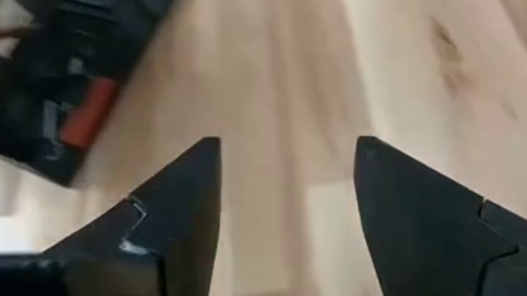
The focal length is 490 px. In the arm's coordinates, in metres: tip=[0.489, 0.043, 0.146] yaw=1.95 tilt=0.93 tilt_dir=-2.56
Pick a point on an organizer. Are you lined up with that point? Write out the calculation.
Organizer: at (41, 62)
Where the gripper would land if lowered straight down: (358, 280)
Error right in the image ≈ -0.192 m
Error up in the image ≈ 0.140 m
Image right, in the arm's axes = (cos(yaw), sin(yaw)) = (cos(1.95), sin(1.95)) = (-0.370, 0.929)
Image up, in the arm's axes = (-sin(yaw), cos(yaw)) = (-0.929, -0.370)
Move = error right × image right + error up × image up = -0.192 × (-0.370, 0.929) + 0.140 × (-0.929, -0.370) = (-0.059, -0.230) m
Goal = tip + move = (0.489, 0.043) + (-0.059, -0.230) = (0.430, -0.187) m
Length of the move = √((-0.059)² + (-0.230)²) = 0.237 m
Lined up (within 0.02 m)? 0.237 ≥ 0.02, so no
